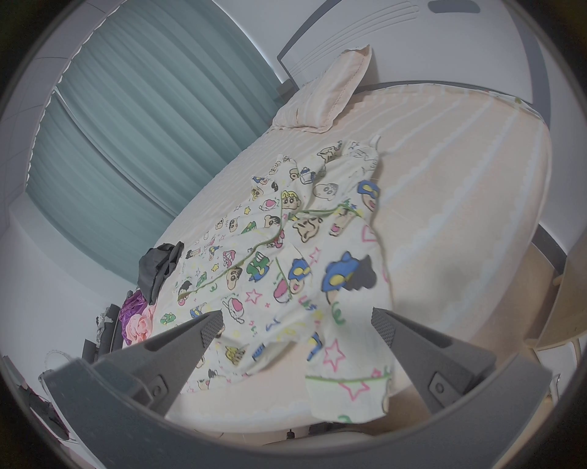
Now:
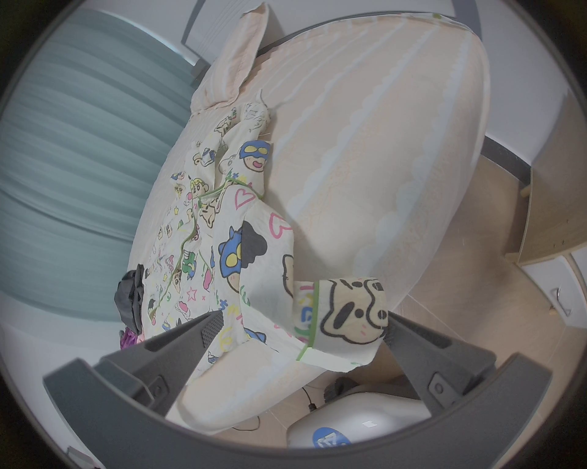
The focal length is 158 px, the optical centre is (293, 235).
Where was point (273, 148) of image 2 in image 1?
[381, 193]
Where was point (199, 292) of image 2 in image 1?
[265, 298]
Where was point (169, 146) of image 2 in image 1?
[239, 147]
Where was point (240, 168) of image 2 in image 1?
[358, 202]
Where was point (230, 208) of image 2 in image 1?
[353, 237]
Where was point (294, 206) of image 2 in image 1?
[401, 253]
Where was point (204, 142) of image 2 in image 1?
[303, 160]
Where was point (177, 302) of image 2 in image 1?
[226, 297]
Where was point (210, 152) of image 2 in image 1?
[311, 173]
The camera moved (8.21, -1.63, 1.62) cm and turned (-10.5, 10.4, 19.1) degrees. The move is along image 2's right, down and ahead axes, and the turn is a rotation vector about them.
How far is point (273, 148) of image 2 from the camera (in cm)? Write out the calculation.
Match in image 1: (381, 193)
Lens distortion: too large to triangulate
Estimated depth ≈ 19.0 cm
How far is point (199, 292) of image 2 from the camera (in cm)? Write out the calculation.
Match in image 1: (265, 298)
Lens distortion: too large to triangulate
Estimated depth ≈ 19.6 cm
